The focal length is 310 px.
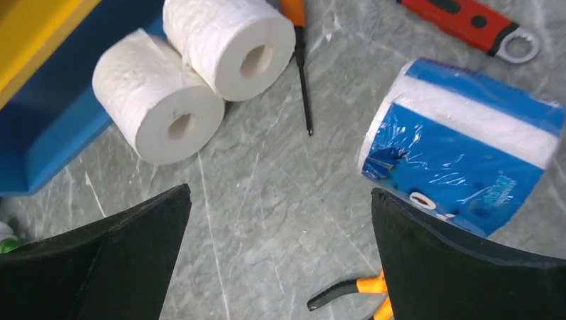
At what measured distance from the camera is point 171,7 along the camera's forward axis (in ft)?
1.02

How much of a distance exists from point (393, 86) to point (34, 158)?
586mm

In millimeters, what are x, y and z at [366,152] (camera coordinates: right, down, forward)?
(60, -6, 221)

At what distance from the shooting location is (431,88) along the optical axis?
0.652ft

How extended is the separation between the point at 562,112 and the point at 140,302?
0.795 ft

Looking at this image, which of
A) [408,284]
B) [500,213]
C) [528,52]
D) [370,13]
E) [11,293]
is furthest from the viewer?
[370,13]

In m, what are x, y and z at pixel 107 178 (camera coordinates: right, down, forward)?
(-0.263, 0.028, 0.467)

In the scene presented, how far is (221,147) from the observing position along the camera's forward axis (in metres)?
0.39

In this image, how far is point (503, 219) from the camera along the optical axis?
182 mm

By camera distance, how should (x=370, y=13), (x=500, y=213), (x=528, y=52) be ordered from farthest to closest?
(x=370, y=13)
(x=528, y=52)
(x=500, y=213)

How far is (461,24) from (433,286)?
284mm

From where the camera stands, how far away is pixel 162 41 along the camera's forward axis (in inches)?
13.62

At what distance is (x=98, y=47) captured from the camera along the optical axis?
0.49m

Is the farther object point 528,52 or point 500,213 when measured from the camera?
point 528,52

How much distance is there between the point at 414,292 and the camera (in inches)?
3.73

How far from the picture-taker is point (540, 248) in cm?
25.4

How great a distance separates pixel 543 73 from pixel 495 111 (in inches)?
5.23

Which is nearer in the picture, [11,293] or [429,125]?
[11,293]

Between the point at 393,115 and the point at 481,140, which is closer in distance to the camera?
the point at 481,140

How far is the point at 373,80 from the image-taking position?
32.1cm

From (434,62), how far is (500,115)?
0.187ft

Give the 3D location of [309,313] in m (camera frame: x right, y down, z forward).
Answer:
(0.028, 0.163, 0.328)

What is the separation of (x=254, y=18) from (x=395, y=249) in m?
0.24
